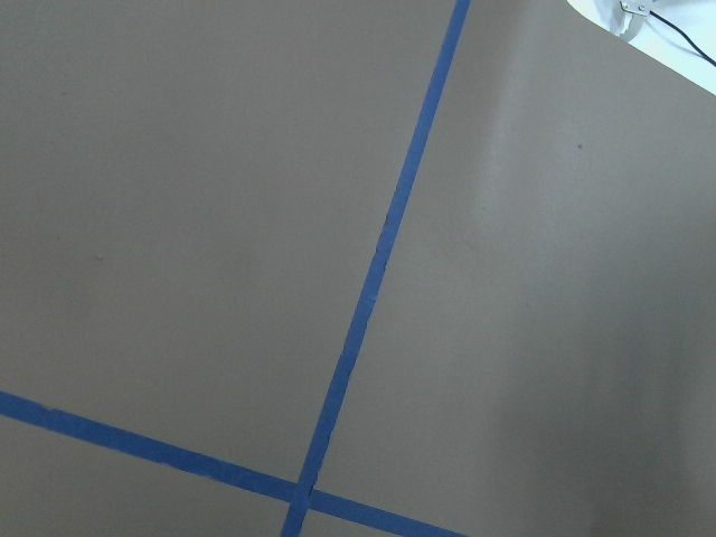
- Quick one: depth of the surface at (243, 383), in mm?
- 276mm.
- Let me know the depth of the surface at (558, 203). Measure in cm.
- 36.9cm.
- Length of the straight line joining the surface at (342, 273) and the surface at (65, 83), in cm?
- 18.3cm.
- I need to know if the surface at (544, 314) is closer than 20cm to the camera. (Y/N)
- N.
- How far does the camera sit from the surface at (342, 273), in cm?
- 30.7cm.
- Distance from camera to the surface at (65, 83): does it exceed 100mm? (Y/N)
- Y.
